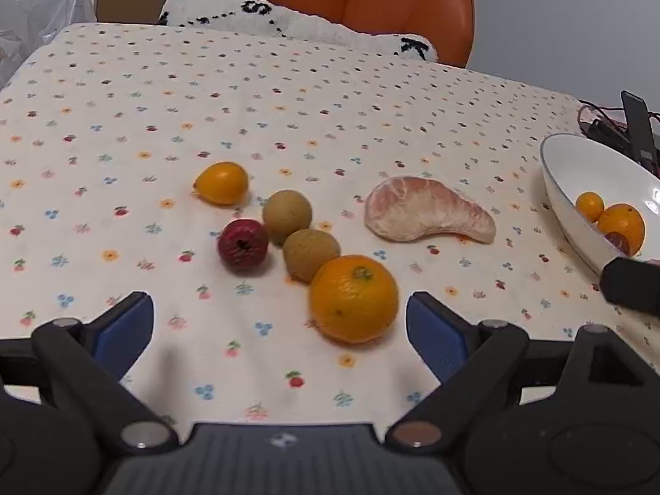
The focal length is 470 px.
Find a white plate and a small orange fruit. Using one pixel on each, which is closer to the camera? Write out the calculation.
White plate: at (576, 164), depth ≈ 35.1 cm
Small orange fruit: at (351, 293), depth ≈ 18.2 cm
Compare the depths: 18.2 < 35.1
Answer: small orange fruit
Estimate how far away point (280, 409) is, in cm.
16.4
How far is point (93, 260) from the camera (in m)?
0.203
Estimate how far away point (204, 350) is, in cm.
17.9
